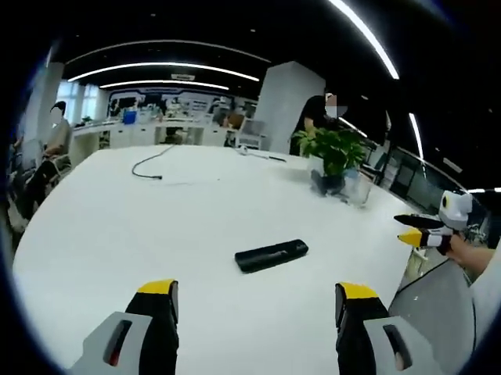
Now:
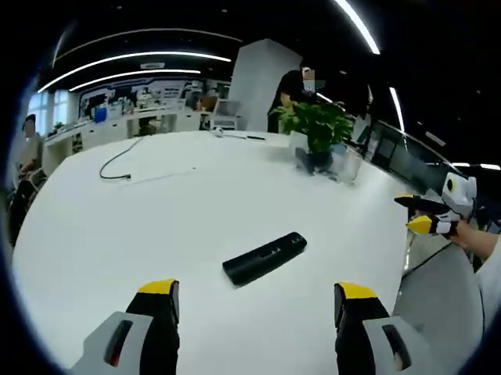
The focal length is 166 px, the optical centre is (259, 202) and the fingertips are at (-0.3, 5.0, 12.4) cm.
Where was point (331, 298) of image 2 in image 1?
[332, 298]
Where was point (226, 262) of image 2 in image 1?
[238, 253]
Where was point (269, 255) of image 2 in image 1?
[275, 253]
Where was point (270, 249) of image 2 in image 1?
[277, 250]
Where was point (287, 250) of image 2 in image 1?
[291, 252]
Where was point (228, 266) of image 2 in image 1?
[239, 256]
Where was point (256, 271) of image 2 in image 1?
[262, 264]
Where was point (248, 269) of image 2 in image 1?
[255, 261]
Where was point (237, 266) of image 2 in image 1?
[246, 258]
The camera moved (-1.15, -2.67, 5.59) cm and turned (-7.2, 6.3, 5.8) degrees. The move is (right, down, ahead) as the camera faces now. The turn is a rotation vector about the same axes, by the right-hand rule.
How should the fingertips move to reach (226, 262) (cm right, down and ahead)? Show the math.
In image 1: (238, 253)
Lens distortion: small
With the camera's turn undone = (238, 253) rotated by (7.2, -6.3, -5.8) degrees = (224, 234)
Disparity in y = 234 - 262 = -28 px
Pixels from centre = 234 - 202 = 32 px
Depth = (focal length × move down - pixels from centre × move ahead) / disparity = (166 × (-2.67) - 32 × 5.59) / (-28) = (-443.22 - 178.88) / (-28) = -622.1 / (-28) = 22.2 cm
Right of the camera ≈ -4.7 cm
Down from the camera ≈ 8.5 cm
From the fingertips = (right, down, depth) - fingertips = (-4.7, 8.5, 22.2) - (-0.3, 5.0, 12.4) = (-4.4, 3.5, 9.8) cm
If I closed now, would that point be between the fingertips? no
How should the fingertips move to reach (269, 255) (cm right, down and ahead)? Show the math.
In image 1: (275, 253)
Lens distortion: small
With the camera's turn undone = (275, 253) rotated by (7.2, -6.3, -5.8) degrees = (260, 230)
Disparity in y = 230 - 255 = -25 px
Pixels from centre = 230 - 202 = 28 px
Depth = (focal length × move down - pixels from centre × move ahead) / disparity = (166 × (-2.67) - 28 × 5.59) / (-25) = (-443.22 - 156.52) / (-25) = -599.74 / (-25) = 24.0 cm
Right of the camera ≈ 1.5 cm
Down from the camera ≈ 7.9 cm
From the fingertips = (right, down, depth) - fingertips = (1.5, 7.9, 24.0) - (-0.3, 5.0, 12.4) = (1.8, 2.9, 11.6) cm
If I closed now, would that point be between the fingertips? no
